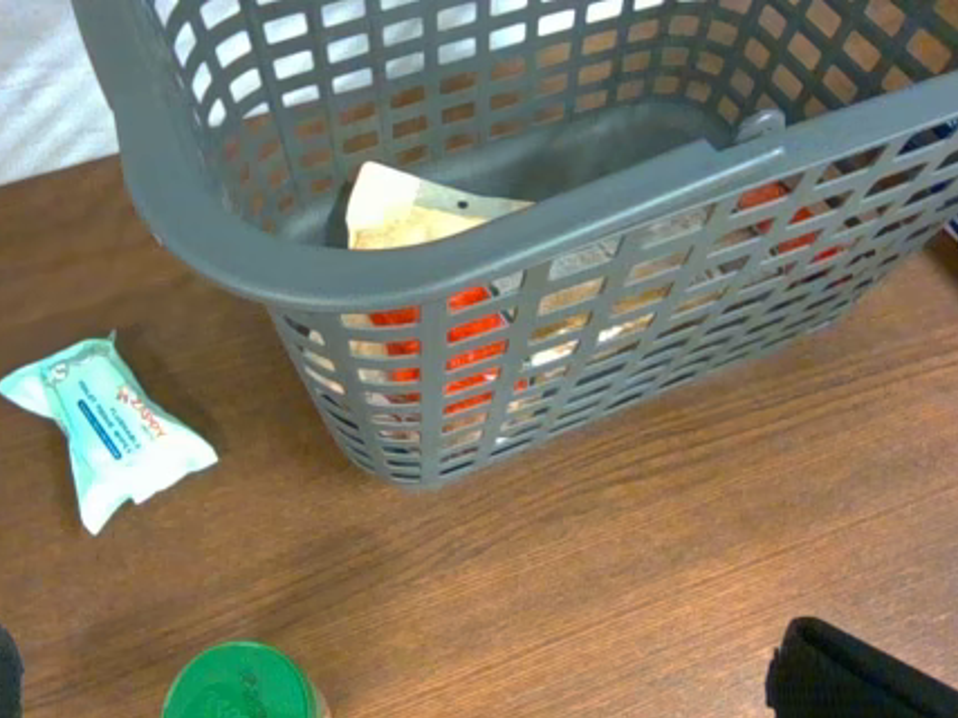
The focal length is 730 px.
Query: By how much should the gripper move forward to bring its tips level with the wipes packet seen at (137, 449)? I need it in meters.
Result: Along the gripper's pointing direction, the wipes packet seen at (137, 449) lies ahead of the fingertips by 0.31 m.
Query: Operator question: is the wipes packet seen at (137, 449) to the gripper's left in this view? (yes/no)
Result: Yes.
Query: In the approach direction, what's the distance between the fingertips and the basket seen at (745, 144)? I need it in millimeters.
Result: Moving straight along its axis, the tool tip reaches the level of the basket seen at (745, 144) after 144 mm.
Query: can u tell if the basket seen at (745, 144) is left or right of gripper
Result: For alignment with the basket seen at (745, 144), the direction of travel is right.
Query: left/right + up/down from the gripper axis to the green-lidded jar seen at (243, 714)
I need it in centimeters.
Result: The alignment correction needed for the green-lidded jar seen at (243, 714) in the end effector's frame is 8 cm left and 19 cm down.
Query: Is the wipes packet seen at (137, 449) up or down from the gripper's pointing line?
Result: To aim directly at the wipes packet seen at (137, 449), the end effector must shift, in its own frame, down.
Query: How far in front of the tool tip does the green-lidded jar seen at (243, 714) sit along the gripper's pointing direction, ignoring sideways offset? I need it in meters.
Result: The gripper's remaining advance to be level with the green-lidded jar seen at (243, 714) is 0.15 m.
